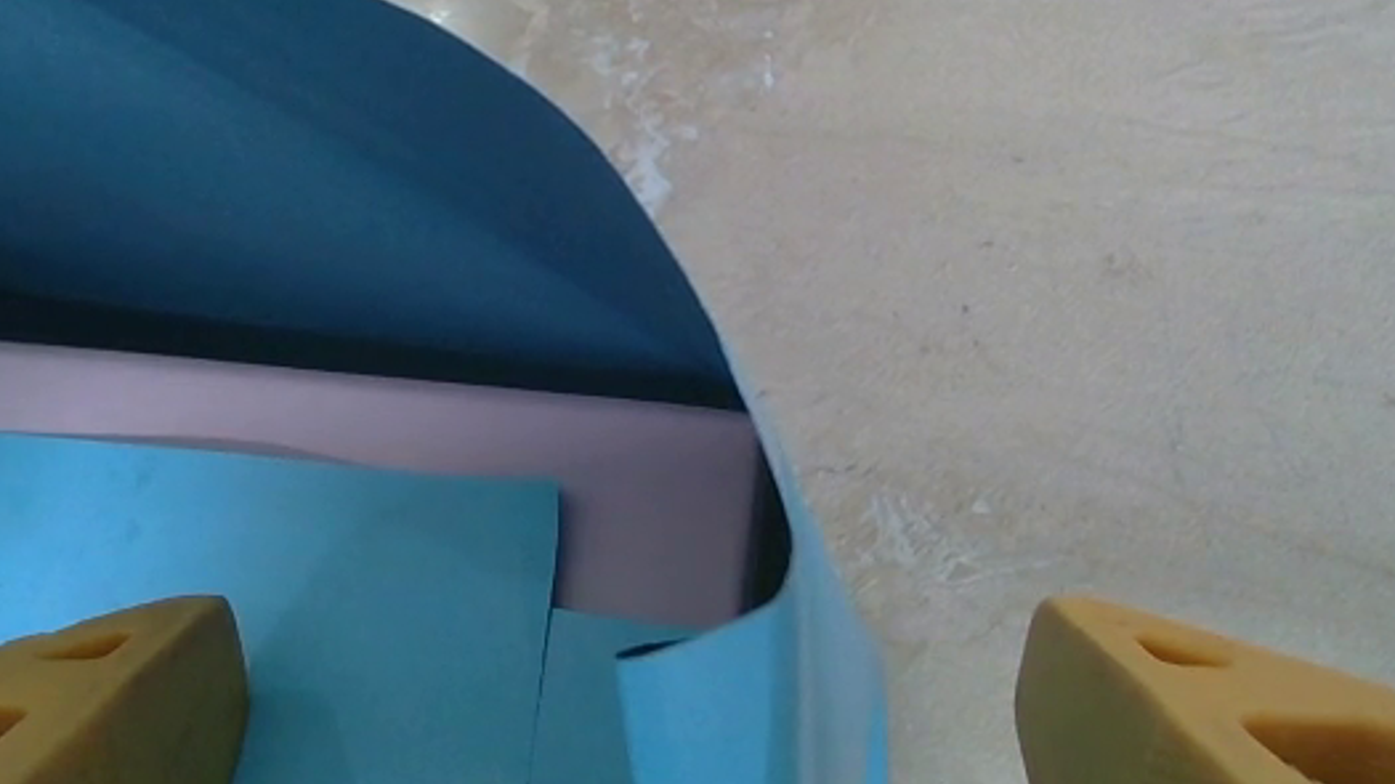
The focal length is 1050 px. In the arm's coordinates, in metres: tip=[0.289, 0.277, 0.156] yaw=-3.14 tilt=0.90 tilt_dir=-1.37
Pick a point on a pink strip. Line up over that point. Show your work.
Pink strip: at (447, 442)
Going straight down, the gripper lands at: (633, 650)
Error right in the picture ≈ -0.017 m
Error up in the picture ≈ 0.018 m
Picture right, in the arm's axes = (cos(yaw), sin(yaw)) = (cos(-3.14), sin(-3.14)) = (-1.000, -0.002)
Picture up, in the arm's axes = (-sin(yaw), cos(yaw)) = (0.002, -1.000)
Move = error right × picture right + error up × picture up = -0.017 × (-1.000, -0.002) + 0.018 × (0.002, -1.000) = (0.017, -0.018) m
New position = tip + move = (0.289, 0.277) + (0.017, -0.018) = (0.306, 0.259) m
Distance to move = √(0.017² + (-0.018)²) = 0.025 m
Already lined up (within 0.02 m)? 0.025 ≥ 0.02, so no
